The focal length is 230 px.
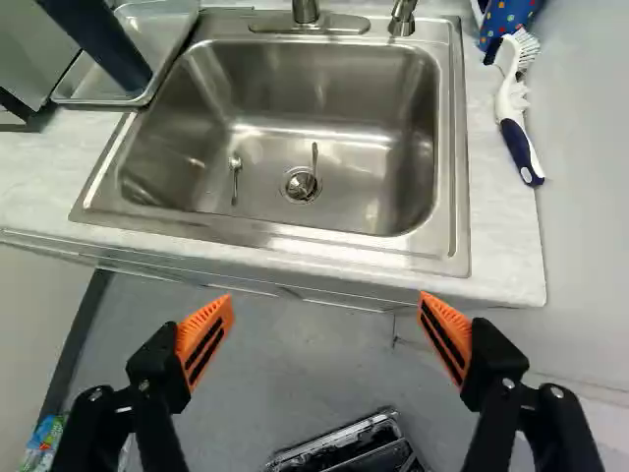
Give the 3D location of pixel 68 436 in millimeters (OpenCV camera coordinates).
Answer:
(-96, 71, 83)

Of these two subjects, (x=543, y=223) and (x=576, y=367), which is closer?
(x=576, y=367)

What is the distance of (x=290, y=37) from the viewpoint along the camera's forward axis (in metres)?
0.473

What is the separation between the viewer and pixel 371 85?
0.519 metres

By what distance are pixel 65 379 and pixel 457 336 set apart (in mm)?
1662

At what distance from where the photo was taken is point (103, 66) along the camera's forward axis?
15.79 inches

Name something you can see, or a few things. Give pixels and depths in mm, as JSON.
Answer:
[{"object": "dark cup", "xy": [97, 39], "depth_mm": 360}, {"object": "shallow metal tray", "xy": [162, 34], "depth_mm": 513}, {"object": "steel sink", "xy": [295, 107], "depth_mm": 605}, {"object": "blue spotted container", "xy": [506, 19], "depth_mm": 359}]

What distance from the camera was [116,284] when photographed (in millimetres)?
1175

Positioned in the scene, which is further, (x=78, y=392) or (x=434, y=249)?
(x=78, y=392)

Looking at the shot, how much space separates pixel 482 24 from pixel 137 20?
75.9cm

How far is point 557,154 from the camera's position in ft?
0.995

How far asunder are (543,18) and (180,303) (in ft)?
4.752

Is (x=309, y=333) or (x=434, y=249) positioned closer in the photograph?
(x=434, y=249)

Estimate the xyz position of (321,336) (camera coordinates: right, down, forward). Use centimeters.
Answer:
(-0.7, 40.5, 104.6)

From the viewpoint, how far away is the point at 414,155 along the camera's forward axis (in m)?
0.495

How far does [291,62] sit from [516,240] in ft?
1.799

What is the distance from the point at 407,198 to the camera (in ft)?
1.606

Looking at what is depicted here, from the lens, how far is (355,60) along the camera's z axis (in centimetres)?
48.2
